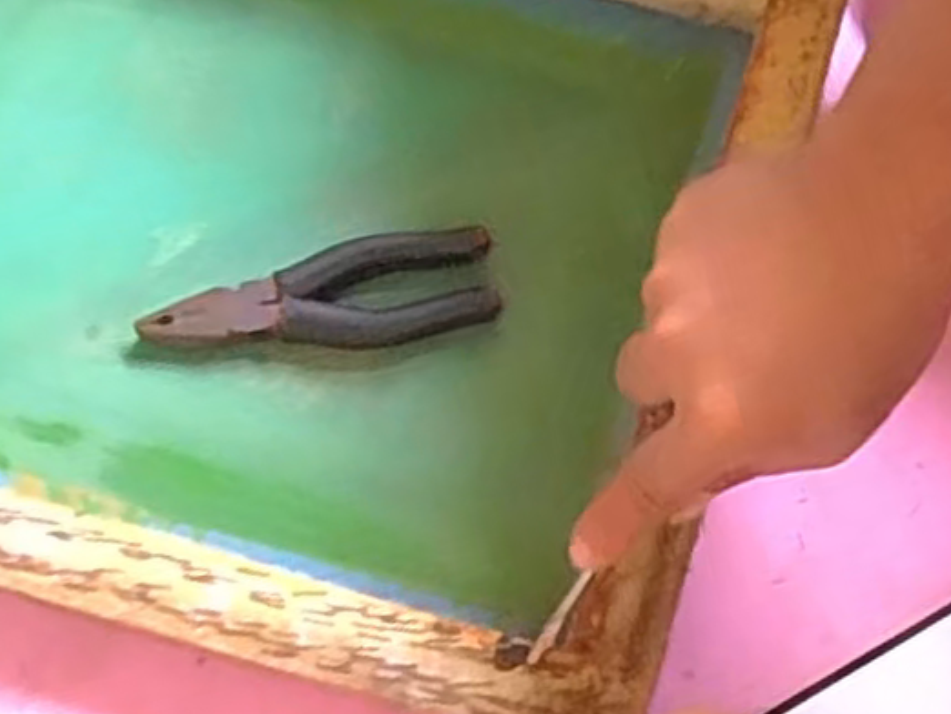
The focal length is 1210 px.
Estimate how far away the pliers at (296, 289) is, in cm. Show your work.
Edge pixels: (134, 331), (491, 280)
Physical size parallel to the image plane ≈ 15.3 cm
Apparent size = √((491 - 134)² + (331 - 280)²) = 361 px
Depth = focal length × physical size / apparent size = 1210 × 15.3 / 361 = 51.3 cm
